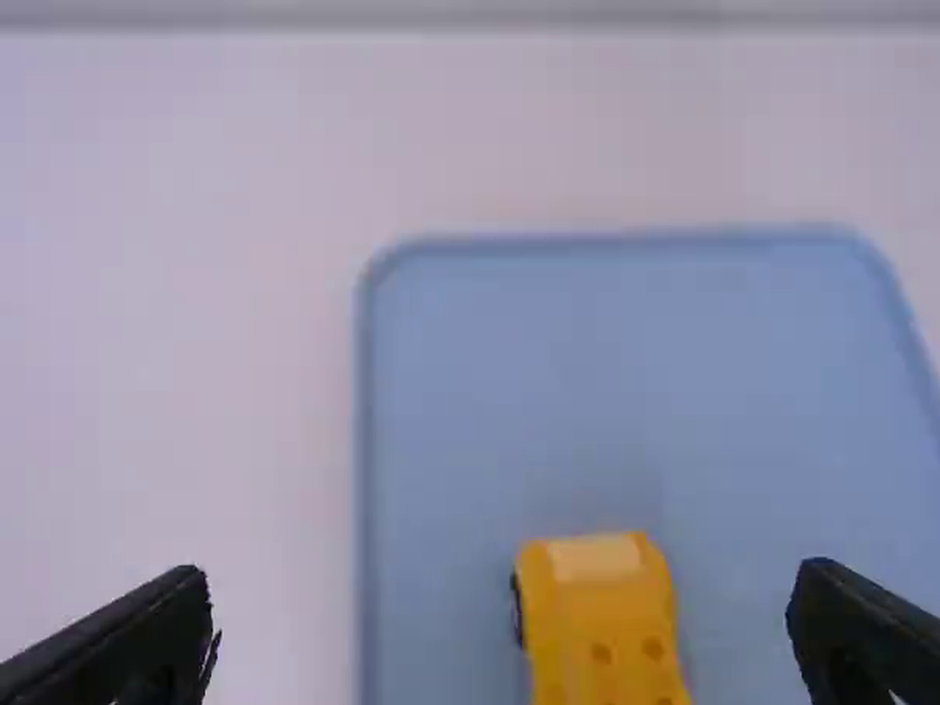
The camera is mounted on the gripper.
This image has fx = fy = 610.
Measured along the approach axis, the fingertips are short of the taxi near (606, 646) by 6.6 centimeters.
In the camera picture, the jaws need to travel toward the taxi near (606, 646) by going down.
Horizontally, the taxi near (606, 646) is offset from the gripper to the right.
